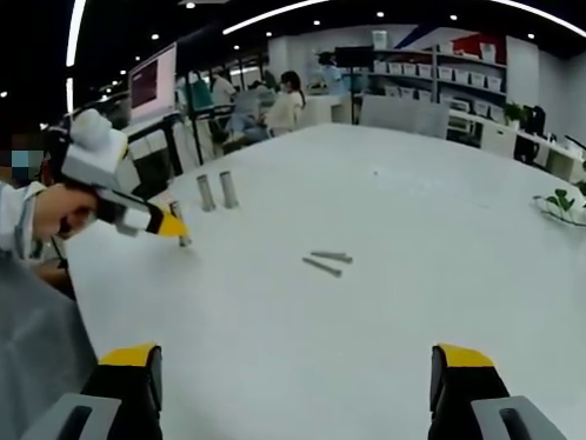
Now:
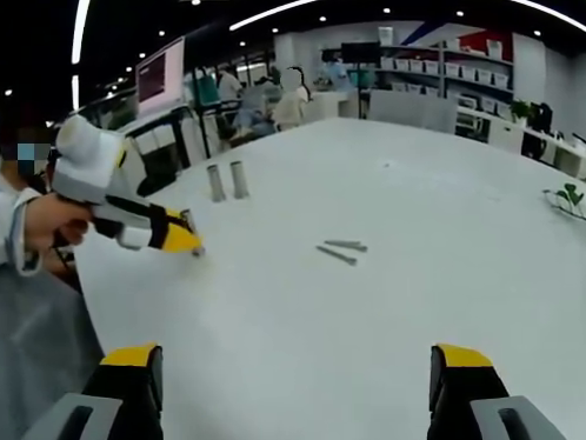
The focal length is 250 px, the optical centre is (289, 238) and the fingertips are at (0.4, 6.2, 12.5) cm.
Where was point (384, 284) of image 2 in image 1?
[369, 294]
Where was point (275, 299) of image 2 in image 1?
[264, 309]
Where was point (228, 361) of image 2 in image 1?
[220, 367]
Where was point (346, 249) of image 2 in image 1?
[332, 260]
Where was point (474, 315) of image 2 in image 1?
[462, 323]
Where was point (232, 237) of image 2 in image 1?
[222, 247]
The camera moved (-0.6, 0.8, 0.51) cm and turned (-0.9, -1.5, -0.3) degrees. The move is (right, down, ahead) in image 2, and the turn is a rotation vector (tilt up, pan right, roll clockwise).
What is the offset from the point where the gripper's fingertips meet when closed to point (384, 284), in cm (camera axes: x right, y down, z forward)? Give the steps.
Same point in image 1: (369, 294)
Lens distortion: small
With the camera's turn undone = (369, 294) rotated by (0.9, 1.5, 0.3) degrees = (376, 291)
Shift in x = 376 - 384 = -8 px, too small to triangulate
Depth ~ 23.8 cm
Right of the camera ~ 9.6 cm
Down from the camera ~ 4.6 cm
From the fingertips = (right, down, depth) - fingertips = (9.6, 4.6, 23.8) - (0.4, 6.2, 12.5) = (9.2, -1.6, 11.3) cm
Would the fingertips close on that exact spot? no
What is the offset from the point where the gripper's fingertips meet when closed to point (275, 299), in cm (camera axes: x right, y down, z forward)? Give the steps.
Same point in image 1: (264, 309)
Lens distortion: small
With the camera's turn undone = (264, 309) rotated by (0.9, 1.5, 0.3) degrees = (270, 305)
Shift in y = 305 - 299 = 6 px, too small to triangulate
Depth ~ 23.9 cm
Right of the camera = (x - centre x) * depth / focal length = (275 - 289) * 23.9 / 250 = -1.3 cm
Down from the camera = (y - centre y) * depth / focal length = (299 - 238) * 23.9 / 250 = 5.8 cm
From the fingertips = (right, down, depth) - fingertips = (-1.3, 5.8, 23.9) - (0.4, 6.2, 12.5) = (-1.7, -0.4, 11.4) cm
Would the fingertips close on that exact spot? no
